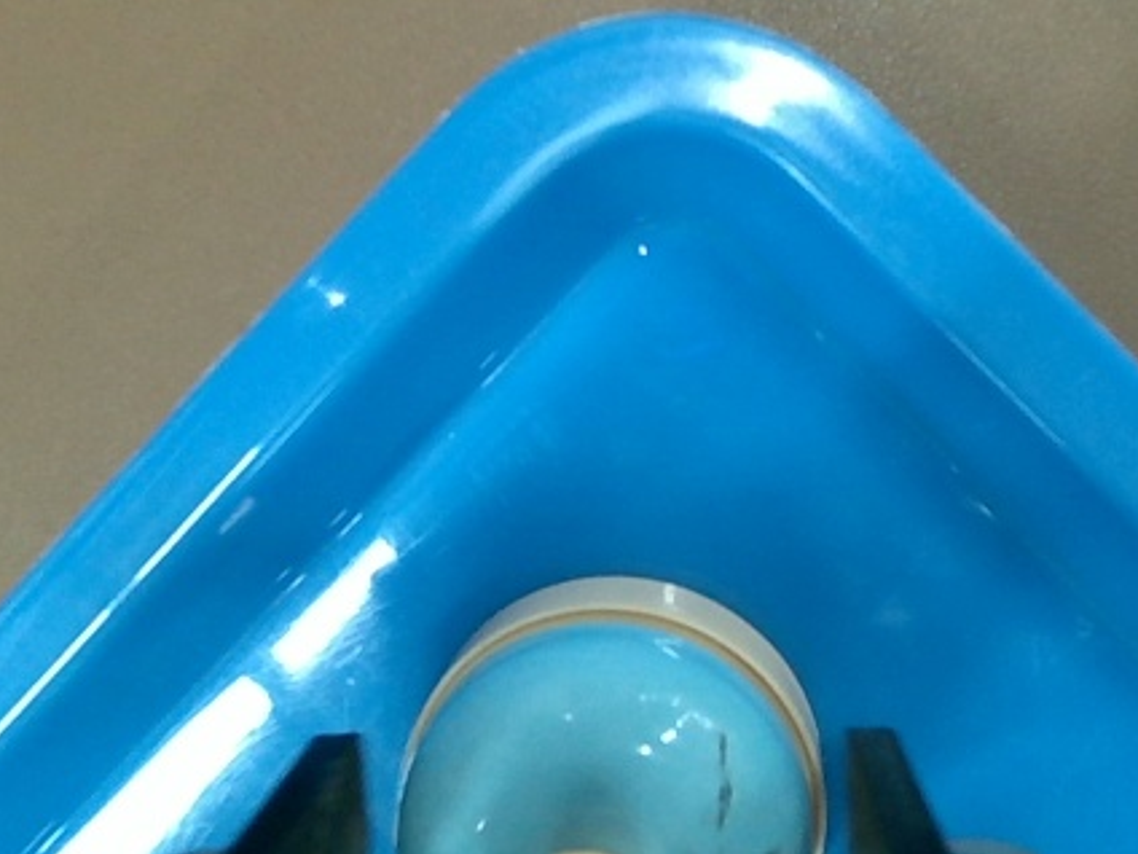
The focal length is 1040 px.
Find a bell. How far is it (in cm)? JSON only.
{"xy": [615, 801], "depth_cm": 13.2}
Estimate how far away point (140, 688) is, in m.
0.15
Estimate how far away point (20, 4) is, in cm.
16.5
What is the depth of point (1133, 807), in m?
0.16
